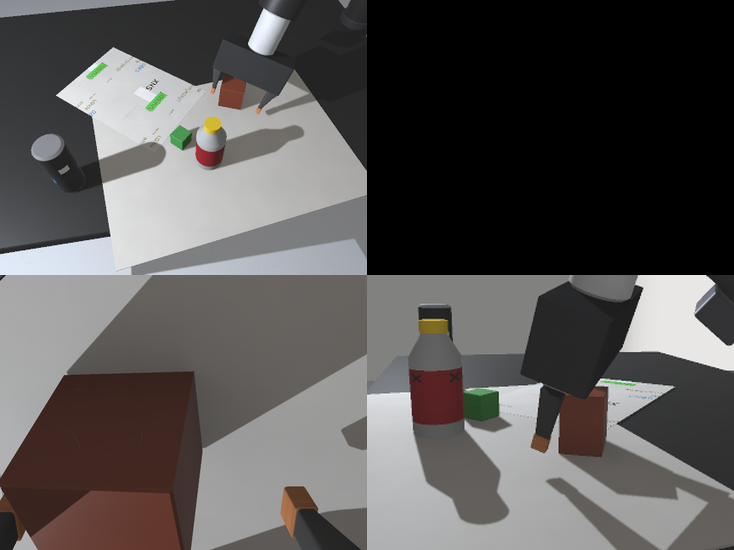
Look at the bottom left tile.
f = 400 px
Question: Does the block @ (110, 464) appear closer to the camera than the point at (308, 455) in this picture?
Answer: yes

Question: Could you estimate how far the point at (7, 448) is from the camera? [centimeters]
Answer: 19.3 cm

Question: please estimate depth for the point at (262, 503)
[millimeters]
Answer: 195 mm

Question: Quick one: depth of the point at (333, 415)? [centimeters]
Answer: 15.6 cm

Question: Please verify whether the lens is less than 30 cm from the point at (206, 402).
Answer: yes

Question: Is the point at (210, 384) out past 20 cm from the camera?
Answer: no

